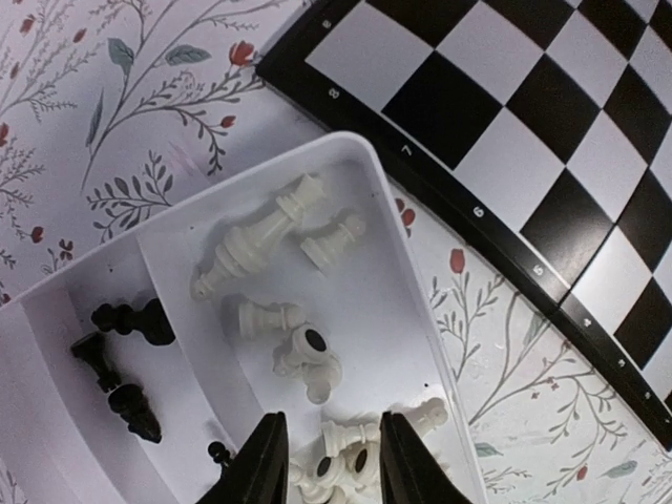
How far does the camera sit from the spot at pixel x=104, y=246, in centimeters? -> Somewhere near 10.5 cm.
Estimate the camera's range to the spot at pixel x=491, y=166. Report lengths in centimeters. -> About 11.2 cm.
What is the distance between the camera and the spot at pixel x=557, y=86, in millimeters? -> I'd estimate 106 mm.
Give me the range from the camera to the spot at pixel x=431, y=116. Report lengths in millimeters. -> About 112 mm from the camera.
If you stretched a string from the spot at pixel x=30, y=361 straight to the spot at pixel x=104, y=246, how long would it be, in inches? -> They're about 5.4 in apart.
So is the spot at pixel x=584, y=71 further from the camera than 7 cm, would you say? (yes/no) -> Yes.
